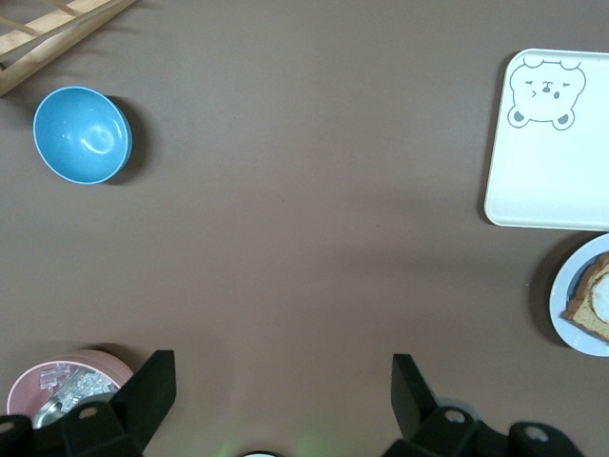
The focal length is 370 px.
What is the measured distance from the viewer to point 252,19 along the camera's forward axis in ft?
1.757

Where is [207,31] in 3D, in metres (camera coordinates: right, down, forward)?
(-0.146, -0.295, 0.538)

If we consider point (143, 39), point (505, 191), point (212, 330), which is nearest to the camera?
point (143, 39)

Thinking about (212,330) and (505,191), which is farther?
(212,330)

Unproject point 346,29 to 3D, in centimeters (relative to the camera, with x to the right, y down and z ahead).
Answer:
(5.8, -29.8, 53.9)

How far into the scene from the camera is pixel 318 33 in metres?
0.540

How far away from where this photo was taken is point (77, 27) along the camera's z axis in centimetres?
51.5

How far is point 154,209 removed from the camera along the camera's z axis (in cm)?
59.3

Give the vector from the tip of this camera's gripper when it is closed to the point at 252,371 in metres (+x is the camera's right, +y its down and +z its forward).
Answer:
(-0.087, 0.185, 0.491)

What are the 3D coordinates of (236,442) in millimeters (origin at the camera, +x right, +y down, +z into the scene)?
(-133, 392, 685)

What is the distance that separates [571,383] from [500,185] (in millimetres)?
398

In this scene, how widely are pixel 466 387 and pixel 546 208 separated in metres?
0.343

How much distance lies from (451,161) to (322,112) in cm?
21.8

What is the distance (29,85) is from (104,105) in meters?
0.130

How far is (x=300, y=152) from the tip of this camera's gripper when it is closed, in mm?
452

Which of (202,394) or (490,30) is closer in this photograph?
(490,30)

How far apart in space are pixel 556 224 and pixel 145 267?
0.684m

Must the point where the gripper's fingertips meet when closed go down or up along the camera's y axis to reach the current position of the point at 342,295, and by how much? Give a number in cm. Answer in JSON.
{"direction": "down", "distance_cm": 4.5}

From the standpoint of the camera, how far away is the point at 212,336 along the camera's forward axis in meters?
0.641

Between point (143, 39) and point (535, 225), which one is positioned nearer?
point (143, 39)

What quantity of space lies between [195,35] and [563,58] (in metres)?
0.550

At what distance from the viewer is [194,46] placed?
542 millimetres

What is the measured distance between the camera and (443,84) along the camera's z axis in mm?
557

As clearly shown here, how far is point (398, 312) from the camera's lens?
2.080ft

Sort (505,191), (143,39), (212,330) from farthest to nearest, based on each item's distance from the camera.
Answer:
(212,330)
(505,191)
(143,39)

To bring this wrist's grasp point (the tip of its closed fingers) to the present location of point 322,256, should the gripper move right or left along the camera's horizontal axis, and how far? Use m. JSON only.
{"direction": "right", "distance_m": 0.034}

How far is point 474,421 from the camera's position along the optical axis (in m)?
0.104
